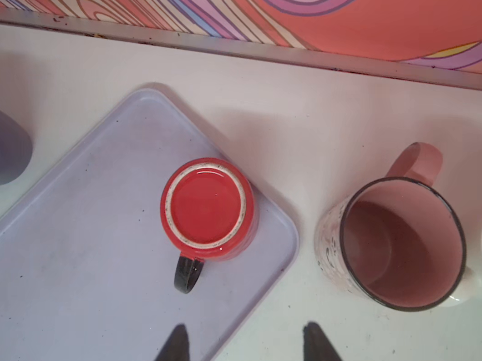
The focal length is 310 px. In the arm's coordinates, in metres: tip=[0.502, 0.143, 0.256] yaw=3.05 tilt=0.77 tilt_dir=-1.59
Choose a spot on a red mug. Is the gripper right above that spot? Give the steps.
Red mug: at (206, 211)
Spot straight below the gripper: (253, 289)
Offset right in the picture ≈ -0.037 m
Offset up in the picture ≈ 0.064 m
Picture right, in the arm's axes = (cos(yaw), sin(yaw)) = (cos(3.05), sin(3.05)) = (-0.996, 0.091)
Picture up, in the arm's axes = (-sin(yaw), cos(yaw)) = (-0.091, -0.996)
Move = offset right × picture right + offset up × picture up = -0.037 × (-0.996, 0.091) + 0.064 × (-0.091, -0.996) = (0.031, -0.067) m
New position = tip + move = (0.502, 0.143) + (0.031, -0.067) = (0.533, 0.076) m
Distance to move = √(0.031² + (-0.067)²) = 0.074 m
Lined up (within 0.02 m)? 0.074 ≥ 0.02, so no
